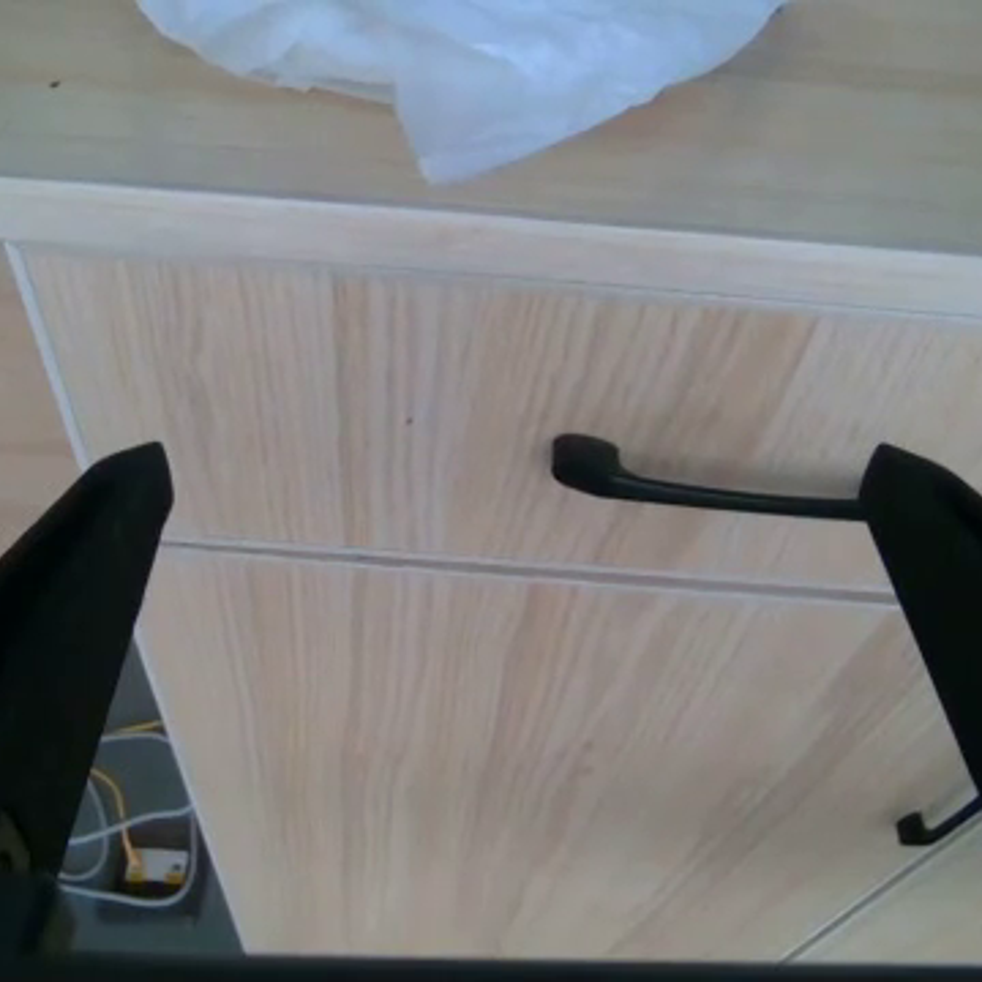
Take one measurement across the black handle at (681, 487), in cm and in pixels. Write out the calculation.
Real size ≈ 9.0 cm
Edges: (551, 456), (805, 517)
Size in pixels = √((805 - 551)² + (517 - 456)²) = 261 px
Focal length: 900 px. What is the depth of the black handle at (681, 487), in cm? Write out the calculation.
Depth = focal length × real size / size in pixels = 900 × 9.0 / 261 = 31.0 cm
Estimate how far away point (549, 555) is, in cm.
34.4
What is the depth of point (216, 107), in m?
0.261
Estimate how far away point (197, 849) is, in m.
1.013
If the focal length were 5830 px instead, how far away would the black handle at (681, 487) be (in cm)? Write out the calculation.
Depth = focal length × real size / size in pixels = 5830 × 9.0 / 261 = 201.0 cm
